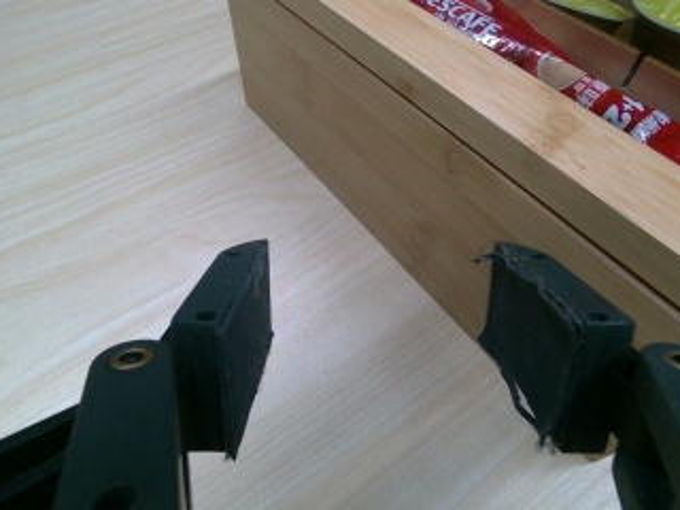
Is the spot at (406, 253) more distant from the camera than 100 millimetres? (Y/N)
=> Y
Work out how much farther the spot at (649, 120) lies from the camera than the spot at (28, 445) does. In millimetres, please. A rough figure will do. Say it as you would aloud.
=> sixty-six millimetres
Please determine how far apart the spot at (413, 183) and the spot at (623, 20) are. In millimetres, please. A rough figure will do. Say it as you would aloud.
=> one hundred three millimetres
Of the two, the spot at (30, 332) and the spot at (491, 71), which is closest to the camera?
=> the spot at (491, 71)
